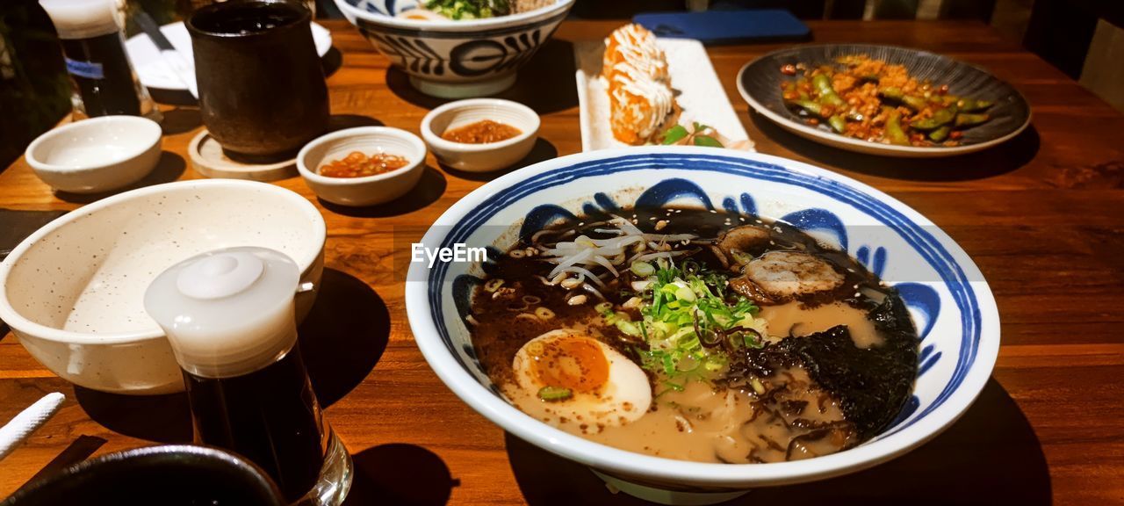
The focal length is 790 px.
To grasp the rectangular serving plate at (x=683, y=83), the gripper must open about 114 millimetres.
The longest side of the black ceramic plate at (x=918, y=67) is approximately 219 millimetres.
From the viewpoint of this photo, the black ceramic plate at (x=918, y=67) is 633 millimetres away.
Edge to edge, the soft-boiled egg half spans 37 millimetres.
The span of the small white bowl at (x=96, y=153) along its longest direction is 82 millimetres.
In the comparison of the chili sauce dish at (x=362, y=165) and the soft-boiled egg half, the larger is the chili sauce dish.
